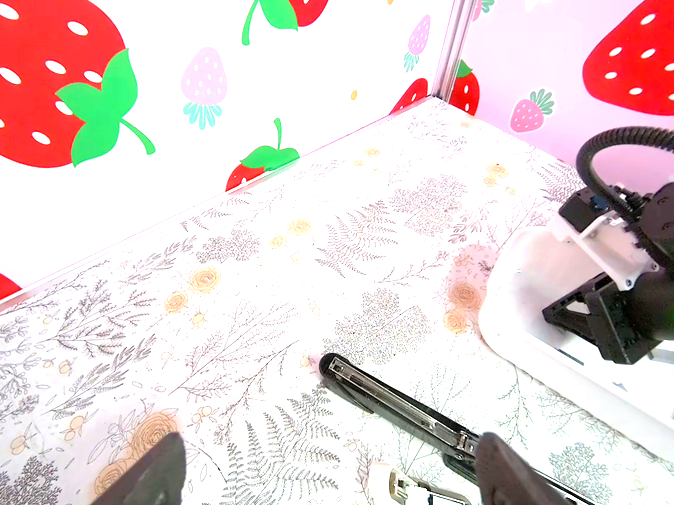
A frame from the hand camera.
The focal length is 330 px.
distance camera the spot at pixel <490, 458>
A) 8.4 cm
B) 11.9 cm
A
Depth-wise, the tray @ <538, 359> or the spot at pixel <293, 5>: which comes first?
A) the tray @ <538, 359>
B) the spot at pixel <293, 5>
A
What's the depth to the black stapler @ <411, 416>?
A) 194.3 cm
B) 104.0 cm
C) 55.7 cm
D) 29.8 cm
D
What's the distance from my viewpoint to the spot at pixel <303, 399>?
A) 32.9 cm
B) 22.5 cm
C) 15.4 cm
A
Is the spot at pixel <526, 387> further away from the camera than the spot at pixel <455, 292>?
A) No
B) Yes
A
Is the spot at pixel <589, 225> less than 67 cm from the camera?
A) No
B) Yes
B
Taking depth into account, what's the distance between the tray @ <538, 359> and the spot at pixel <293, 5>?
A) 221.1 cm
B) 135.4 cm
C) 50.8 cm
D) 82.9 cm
C
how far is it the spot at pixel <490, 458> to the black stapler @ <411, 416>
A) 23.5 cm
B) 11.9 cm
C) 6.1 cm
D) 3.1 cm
A
